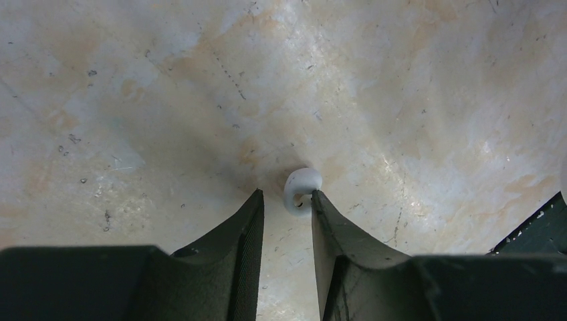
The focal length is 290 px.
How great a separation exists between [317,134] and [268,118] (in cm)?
2.8

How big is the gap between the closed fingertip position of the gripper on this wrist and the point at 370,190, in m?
0.057

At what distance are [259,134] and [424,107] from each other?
99 mm

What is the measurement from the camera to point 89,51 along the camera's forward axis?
0.110 meters

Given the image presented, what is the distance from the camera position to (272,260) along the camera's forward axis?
0.174 metres

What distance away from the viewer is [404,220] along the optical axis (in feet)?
0.643

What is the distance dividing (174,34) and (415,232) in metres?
0.192

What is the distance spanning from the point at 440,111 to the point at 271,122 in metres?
0.104

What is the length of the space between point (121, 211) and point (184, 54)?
0.079 meters

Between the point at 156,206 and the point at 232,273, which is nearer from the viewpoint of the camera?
the point at 232,273

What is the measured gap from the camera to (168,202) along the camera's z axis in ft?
0.463

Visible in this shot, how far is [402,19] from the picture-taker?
144 mm

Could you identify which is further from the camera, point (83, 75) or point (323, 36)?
point (323, 36)

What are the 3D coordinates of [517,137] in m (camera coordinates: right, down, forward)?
(0.162, -0.016, 0.201)

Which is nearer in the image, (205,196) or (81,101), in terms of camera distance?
(81,101)

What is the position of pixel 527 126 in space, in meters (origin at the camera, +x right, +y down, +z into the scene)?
(0.167, -0.024, 0.200)

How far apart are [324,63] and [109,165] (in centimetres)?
10.9

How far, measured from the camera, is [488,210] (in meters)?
0.221

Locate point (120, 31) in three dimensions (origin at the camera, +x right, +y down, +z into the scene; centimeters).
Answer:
(-6.5, -5.0, 11.1)

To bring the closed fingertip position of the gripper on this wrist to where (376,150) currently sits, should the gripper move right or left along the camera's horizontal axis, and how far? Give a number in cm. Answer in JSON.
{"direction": "right", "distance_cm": 5.1}

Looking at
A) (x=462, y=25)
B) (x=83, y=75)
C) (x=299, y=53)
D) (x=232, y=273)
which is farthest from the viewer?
(x=462, y=25)

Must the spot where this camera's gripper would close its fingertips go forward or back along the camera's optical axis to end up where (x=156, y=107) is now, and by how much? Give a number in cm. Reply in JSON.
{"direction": "back", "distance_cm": 2.5}

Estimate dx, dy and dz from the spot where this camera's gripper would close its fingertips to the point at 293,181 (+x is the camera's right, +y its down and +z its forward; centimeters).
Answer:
(0.3, -0.8, 0.2)

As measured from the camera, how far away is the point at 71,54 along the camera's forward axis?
0.356ft

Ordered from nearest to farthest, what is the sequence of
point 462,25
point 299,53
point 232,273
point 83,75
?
point 232,273 → point 83,75 → point 299,53 → point 462,25

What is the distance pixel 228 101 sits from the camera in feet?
0.436

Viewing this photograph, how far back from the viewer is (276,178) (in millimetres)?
155
